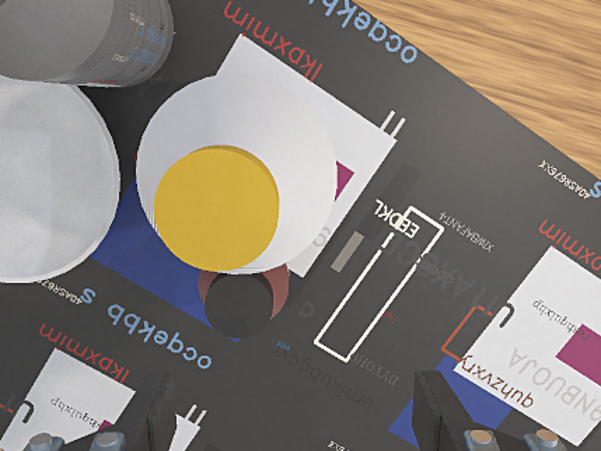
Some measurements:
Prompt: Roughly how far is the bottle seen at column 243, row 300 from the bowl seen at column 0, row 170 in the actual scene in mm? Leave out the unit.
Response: 177

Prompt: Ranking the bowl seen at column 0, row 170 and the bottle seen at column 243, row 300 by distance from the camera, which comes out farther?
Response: bowl

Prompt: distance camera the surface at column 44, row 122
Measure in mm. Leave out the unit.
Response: 308

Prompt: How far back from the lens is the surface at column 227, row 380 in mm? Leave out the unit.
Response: 350

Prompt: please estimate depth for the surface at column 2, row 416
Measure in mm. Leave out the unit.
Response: 352

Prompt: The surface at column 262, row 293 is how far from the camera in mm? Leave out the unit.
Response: 237

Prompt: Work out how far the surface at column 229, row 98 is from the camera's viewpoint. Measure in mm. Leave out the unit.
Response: 169

